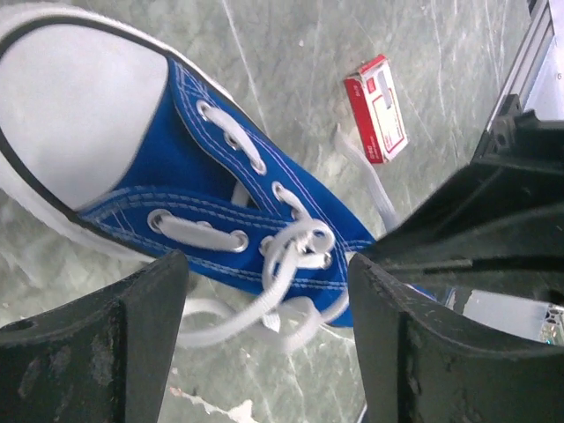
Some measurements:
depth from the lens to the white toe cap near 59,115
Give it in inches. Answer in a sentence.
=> The estimated depth of the white toe cap near 59,115 from the camera is 4.7 inches.
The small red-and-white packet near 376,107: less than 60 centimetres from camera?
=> yes
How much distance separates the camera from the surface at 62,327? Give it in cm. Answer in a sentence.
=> The camera is separated from the surface at 62,327 by 7.6 centimetres.
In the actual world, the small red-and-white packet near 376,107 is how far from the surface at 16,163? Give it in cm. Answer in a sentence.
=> As the crow flies, the small red-and-white packet near 376,107 to the surface at 16,163 is 22.7 centimetres.
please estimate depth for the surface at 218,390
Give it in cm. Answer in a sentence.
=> Along the camera's viewing axis, the surface at 218,390 is 22.5 centimetres out.
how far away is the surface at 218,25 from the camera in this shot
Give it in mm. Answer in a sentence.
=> The distance between the lens and the surface at 218,25 is 202 millimetres.
